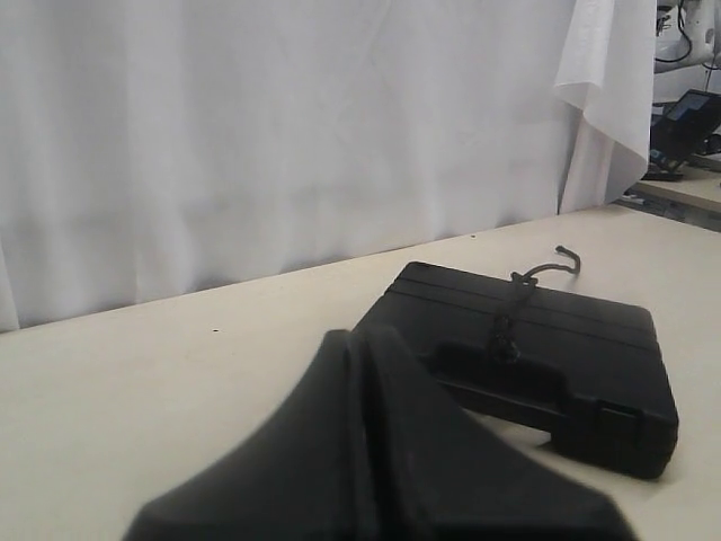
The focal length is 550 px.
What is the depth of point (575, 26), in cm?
97.5
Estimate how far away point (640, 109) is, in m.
1.127
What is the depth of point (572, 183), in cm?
116.0
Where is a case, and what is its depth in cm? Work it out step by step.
Position in the image: (564, 349)
Opposite edges: (368, 311), (673, 403)
Size in the image = sqrt((673 - 368)**2 + (403 - 311)**2) = 319 px
Real size ~ 26.8 cm
Depth = focal length * real size / size in the image = 550 * 26.8 / 319 = 46.2 cm
